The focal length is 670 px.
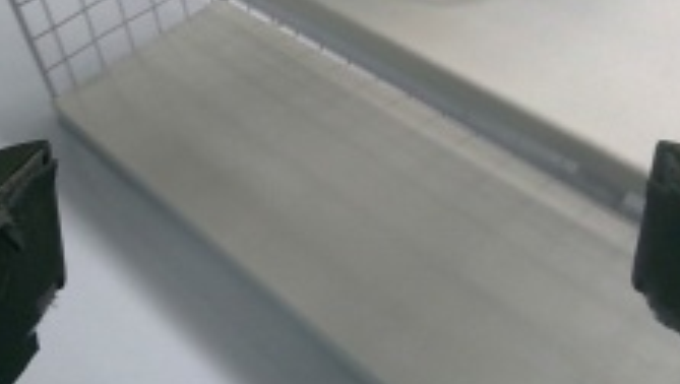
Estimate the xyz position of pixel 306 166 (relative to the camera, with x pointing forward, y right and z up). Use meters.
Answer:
(0.385, -0.020, 0.016)

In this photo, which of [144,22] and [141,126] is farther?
[144,22]

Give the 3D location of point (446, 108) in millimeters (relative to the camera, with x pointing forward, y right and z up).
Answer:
(163, 26, 21)

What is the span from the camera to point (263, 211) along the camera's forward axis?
0.37 metres

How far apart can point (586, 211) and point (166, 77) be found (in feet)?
0.90

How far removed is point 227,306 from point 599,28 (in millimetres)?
241

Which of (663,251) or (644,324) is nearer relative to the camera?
(663,251)

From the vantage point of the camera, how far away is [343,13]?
17.1 cm

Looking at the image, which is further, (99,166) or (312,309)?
(99,166)

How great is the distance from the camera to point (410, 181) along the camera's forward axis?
0.38 m

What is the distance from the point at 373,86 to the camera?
426 millimetres

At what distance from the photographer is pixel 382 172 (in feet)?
1.25

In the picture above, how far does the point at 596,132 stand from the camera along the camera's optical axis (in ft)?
0.47

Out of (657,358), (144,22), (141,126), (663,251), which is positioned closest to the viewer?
(663,251)

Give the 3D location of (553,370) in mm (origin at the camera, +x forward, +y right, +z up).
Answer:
(308, 93, -78)

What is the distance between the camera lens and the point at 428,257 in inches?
13.60

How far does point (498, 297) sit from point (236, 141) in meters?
0.17

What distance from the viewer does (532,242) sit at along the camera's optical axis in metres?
0.35

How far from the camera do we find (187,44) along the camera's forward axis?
0.46 meters

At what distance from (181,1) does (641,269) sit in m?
0.48

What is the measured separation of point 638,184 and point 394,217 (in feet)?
0.74

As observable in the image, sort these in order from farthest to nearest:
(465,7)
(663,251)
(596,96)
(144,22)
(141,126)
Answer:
(144,22) → (141,126) → (465,7) → (596,96) → (663,251)

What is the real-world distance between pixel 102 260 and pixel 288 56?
183 mm
